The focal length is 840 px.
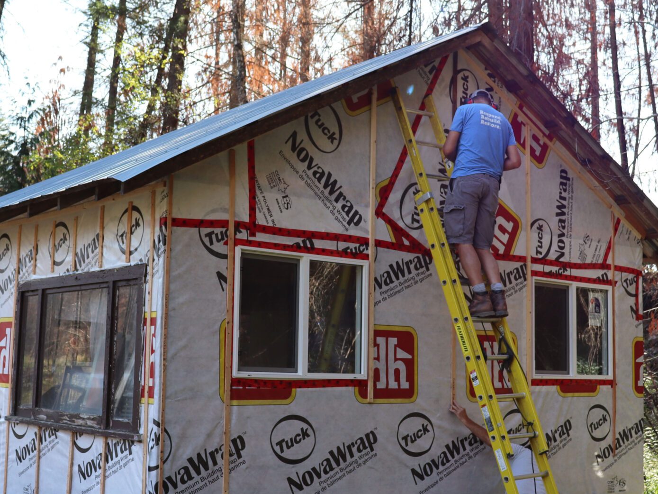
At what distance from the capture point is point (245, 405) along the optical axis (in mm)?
6213

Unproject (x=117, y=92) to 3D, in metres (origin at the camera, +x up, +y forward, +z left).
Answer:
(3.75, 20.71, 5.13)

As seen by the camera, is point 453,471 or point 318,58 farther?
point 318,58

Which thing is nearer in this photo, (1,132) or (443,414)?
(443,414)

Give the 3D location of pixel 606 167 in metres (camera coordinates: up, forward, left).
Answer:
(0.83, 8.63, -2.87)

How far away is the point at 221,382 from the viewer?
6.11 metres

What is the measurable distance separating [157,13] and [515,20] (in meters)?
11.8

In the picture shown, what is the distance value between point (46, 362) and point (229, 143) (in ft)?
9.10

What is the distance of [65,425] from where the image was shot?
679 centimetres

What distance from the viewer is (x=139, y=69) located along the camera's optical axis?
712 inches

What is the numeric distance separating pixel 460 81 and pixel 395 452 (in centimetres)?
353

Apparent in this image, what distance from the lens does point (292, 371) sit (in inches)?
257

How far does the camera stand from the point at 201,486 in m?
5.95

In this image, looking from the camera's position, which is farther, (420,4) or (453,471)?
(420,4)

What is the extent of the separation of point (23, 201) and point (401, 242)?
10.2 ft

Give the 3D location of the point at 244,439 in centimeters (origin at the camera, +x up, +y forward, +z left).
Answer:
(-141, 619, 62)

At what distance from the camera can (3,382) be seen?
8028 mm

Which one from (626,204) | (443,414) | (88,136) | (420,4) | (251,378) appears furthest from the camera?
(88,136)

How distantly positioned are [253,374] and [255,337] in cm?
29

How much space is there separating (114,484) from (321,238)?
7.94 feet

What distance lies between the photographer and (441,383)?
742 cm

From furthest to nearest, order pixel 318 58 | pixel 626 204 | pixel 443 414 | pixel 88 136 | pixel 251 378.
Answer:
pixel 88 136 → pixel 318 58 → pixel 626 204 → pixel 443 414 → pixel 251 378

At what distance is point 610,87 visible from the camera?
10501 millimetres
